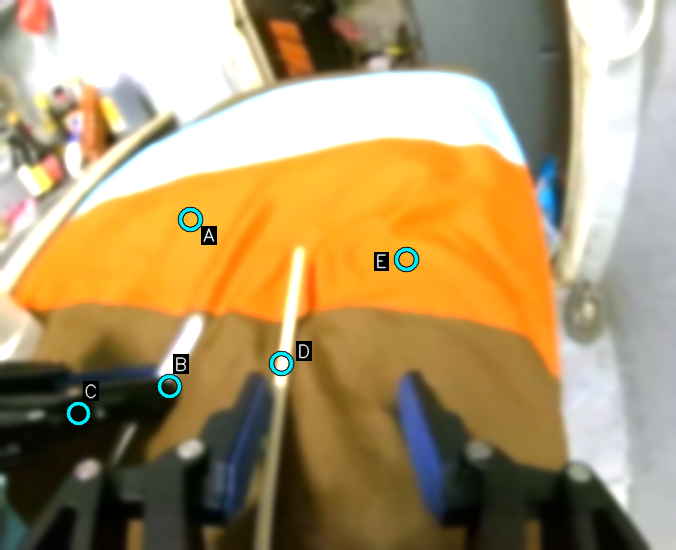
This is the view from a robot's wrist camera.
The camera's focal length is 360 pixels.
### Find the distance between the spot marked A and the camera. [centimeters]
25.2 centimetres

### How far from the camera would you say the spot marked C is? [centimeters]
10.8 centimetres

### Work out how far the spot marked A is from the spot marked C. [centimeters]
17.4 centimetres

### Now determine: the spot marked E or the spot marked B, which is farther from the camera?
The spot marked E

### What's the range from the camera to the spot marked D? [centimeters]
14.2 centimetres

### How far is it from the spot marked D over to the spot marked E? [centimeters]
7.6 centimetres

